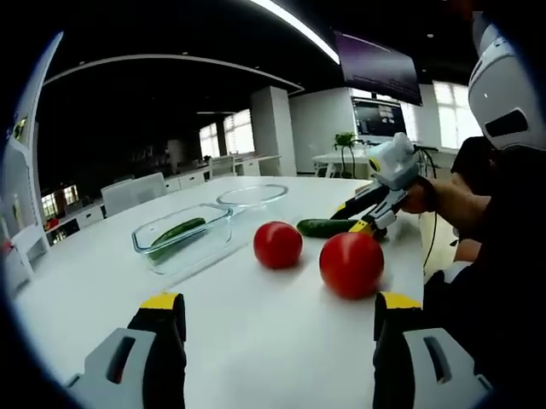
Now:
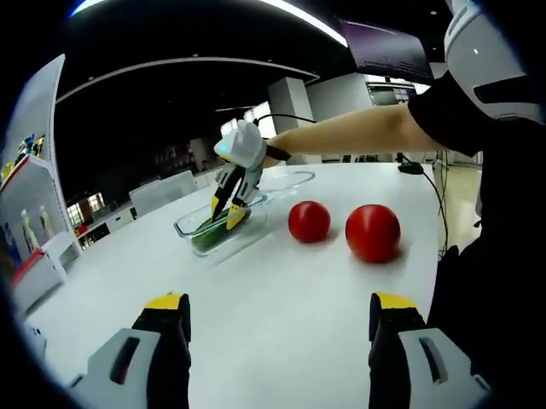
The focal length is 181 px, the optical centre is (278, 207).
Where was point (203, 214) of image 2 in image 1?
[165, 224]
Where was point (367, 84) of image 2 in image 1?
[352, 99]
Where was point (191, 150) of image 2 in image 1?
[168, 151]
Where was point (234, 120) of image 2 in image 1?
[213, 125]
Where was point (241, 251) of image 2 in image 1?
[201, 272]
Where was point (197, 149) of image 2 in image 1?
[173, 150]
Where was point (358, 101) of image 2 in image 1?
[341, 116]
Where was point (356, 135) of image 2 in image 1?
moved
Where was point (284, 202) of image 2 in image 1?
[251, 219]
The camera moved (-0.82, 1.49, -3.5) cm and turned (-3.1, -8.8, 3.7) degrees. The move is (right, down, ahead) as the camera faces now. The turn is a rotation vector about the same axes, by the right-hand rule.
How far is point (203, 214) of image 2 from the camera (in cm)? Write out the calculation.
Match in image 1: (165, 224)
Lens distortion: too large to triangulate
Depth ≈ 39.9 cm
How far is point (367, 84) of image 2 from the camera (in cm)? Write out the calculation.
Match in image 1: (352, 99)
Lens distortion: too large to triangulate
Depth ≈ 69.2 cm
